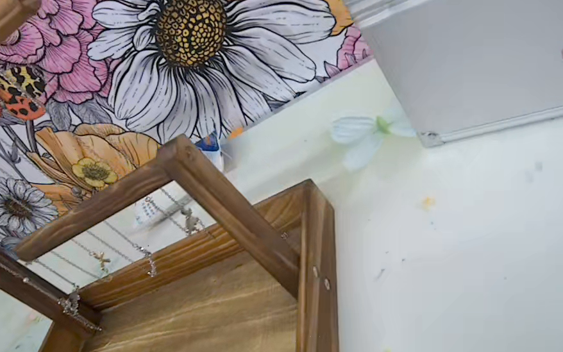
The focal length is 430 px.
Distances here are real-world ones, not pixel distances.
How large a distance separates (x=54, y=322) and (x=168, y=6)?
1.081 feet

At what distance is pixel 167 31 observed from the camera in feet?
1.686

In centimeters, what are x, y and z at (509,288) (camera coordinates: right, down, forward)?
(12.6, 5.7, 23.3)

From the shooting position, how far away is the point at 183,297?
0.407 m

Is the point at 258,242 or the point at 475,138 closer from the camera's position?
the point at 258,242

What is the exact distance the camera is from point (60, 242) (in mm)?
276

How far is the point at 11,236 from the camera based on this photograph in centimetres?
79.4

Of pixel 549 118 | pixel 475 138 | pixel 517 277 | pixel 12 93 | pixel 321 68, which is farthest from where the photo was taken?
pixel 12 93

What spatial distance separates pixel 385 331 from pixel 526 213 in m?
0.107

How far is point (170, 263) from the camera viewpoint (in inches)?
16.34

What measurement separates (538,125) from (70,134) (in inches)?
23.29

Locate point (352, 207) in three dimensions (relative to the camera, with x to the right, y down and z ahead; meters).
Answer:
(0.059, 0.023, 0.345)

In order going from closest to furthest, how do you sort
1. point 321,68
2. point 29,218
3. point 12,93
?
point 321,68 < point 12,93 < point 29,218

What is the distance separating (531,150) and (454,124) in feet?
0.179

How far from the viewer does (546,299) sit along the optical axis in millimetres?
218

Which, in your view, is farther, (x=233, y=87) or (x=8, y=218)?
(x=8, y=218)

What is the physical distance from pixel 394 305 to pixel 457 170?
10.1 centimetres

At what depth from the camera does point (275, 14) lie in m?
0.490

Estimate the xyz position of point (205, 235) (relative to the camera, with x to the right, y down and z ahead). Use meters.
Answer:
(-0.065, 0.047, 0.386)

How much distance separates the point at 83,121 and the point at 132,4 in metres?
0.194

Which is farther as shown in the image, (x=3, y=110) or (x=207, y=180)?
(x=3, y=110)

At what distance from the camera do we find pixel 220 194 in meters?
0.241

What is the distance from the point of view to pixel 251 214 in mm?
260
